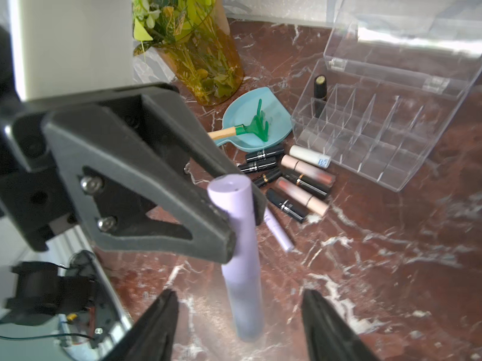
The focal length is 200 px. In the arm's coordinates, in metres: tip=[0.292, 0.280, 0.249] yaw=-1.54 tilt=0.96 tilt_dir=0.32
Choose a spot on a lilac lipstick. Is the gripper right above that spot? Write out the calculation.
Lilac lipstick: at (245, 312)
Where the gripper would land: (239, 297)
Gap right in the picture ~ 0.001 m
Gap up in the picture ~ -0.006 m
Picture right, in the arm's axes = (cos(yaw), sin(yaw)) = (cos(-1.54), sin(-1.54)) = (0.031, -1.000)
Picture up, in the arm's axes = (-sin(yaw), cos(yaw)) = (1.000, 0.031)
Move = gap right * picture right + gap up * picture up = 0.001 * (0.031, -1.000) + (-0.006) * (1.000, 0.031) = (-0.006, -0.001) m
Goal = tip + move = (0.292, 0.280) + (-0.006, -0.001) = (0.286, 0.279) m
Length of the move = sqrt((-0.006)**2 + (-0.001)**2) = 0.006 m
Lined up (within 0.02 m)? 0.006 < 0.02, so yes
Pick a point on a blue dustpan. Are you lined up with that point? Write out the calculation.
Blue dustpan: at (238, 115)
Where the gripper would land: (239, 297)
Gap right in the picture ~ -0.098 m
Gap up in the picture ~ 0.330 m
Picture right, in the arm's axes = (cos(yaw), sin(yaw)) = (cos(-1.54), sin(-1.54)) = (0.031, -1.000)
Picture up, in the arm's axes = (-sin(yaw), cos(yaw)) = (1.000, 0.031)
Move = gap right * picture right + gap up * picture up = -0.098 * (0.031, -1.000) + 0.330 * (1.000, 0.031) = (0.327, 0.108) m
Goal = tip + move = (0.292, 0.280) + (0.327, 0.108) = (0.619, 0.388) m
Length of the move = sqrt(0.327**2 + 0.108**2) = 0.344 m
Lined up (within 0.02 m)? 0.344 >= 0.02, so no
